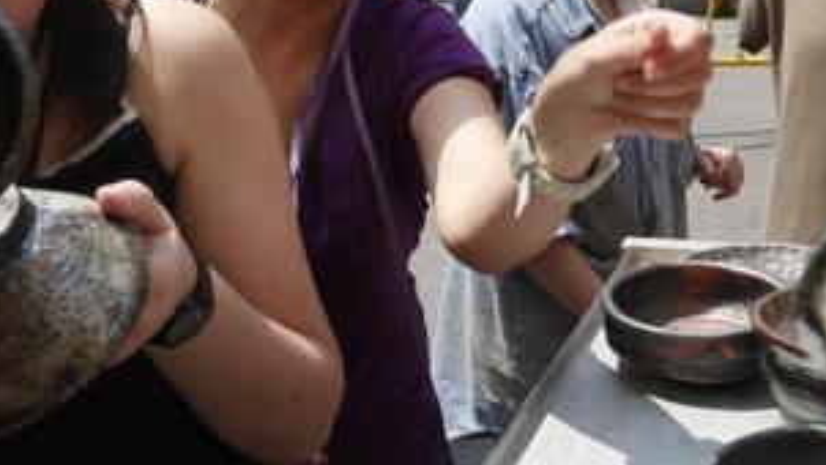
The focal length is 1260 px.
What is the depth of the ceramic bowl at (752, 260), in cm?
235.4
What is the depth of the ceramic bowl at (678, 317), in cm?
215.4
